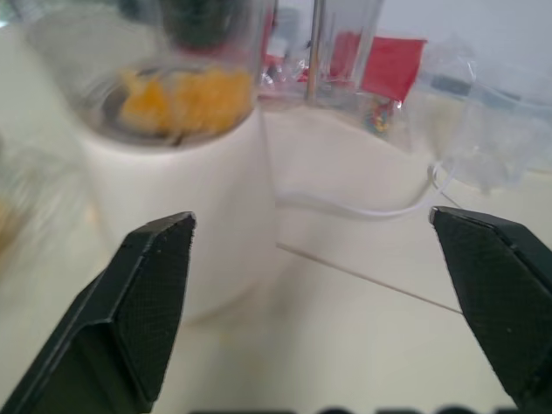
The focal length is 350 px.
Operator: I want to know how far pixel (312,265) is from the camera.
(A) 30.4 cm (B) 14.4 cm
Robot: (A)
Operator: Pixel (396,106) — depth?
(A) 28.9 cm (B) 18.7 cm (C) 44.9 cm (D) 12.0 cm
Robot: (C)
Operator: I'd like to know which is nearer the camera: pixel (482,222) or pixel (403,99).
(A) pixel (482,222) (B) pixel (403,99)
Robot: (A)
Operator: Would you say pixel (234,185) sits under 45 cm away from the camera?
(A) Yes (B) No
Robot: (A)
